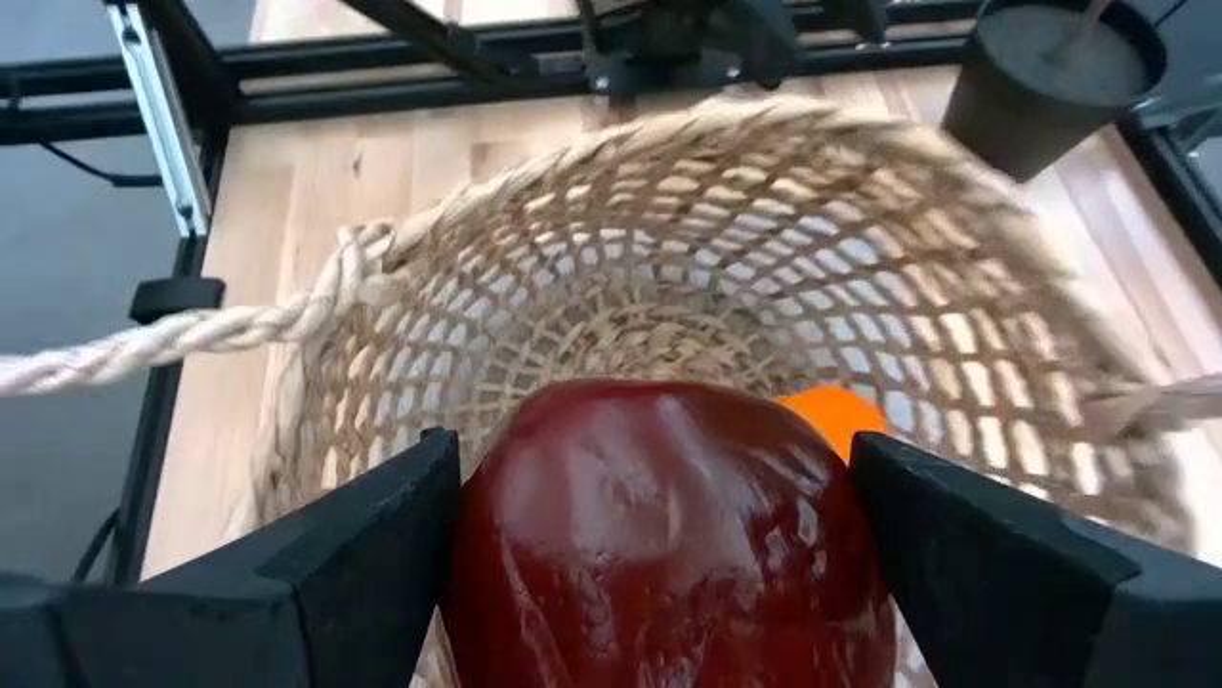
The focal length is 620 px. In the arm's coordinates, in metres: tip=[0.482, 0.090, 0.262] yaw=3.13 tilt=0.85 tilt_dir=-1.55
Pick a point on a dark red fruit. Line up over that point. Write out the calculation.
Dark red fruit: pixel (667, 526)
Spot straight below the gripper: (666, 454)
Error right in the image: about -0.002 m
Error up in the image: about -0.017 m
Image right, in the arm's axes = (cos(yaw), sin(yaw)) = (cos(3.13), sin(3.13)) = (-1.000, 0.012)
Image up, in the arm's axes = (-sin(yaw), cos(yaw)) = (-0.012, -1.000)
Move = error right * image right + error up * image up = -0.002 * (-1.000, 0.012) + (-0.017) * (-0.012, -1.000) = (0.002, 0.017) m
New position = tip + move = (0.482, 0.090) + (0.002, 0.017) = (0.484, 0.107) m
Length of the move = sqrt(0.002^2 + 0.017^2) = 0.017 m
Lined up before moving (within 0.02 m)? 0.017 < 0.02, so yes
